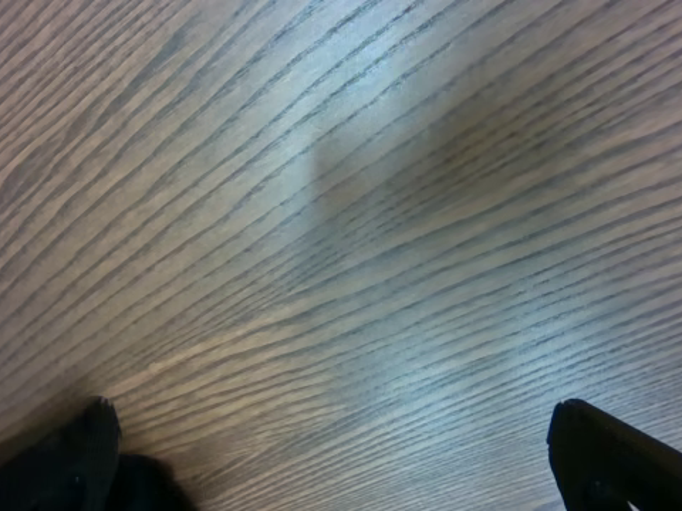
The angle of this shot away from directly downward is 23 deg.
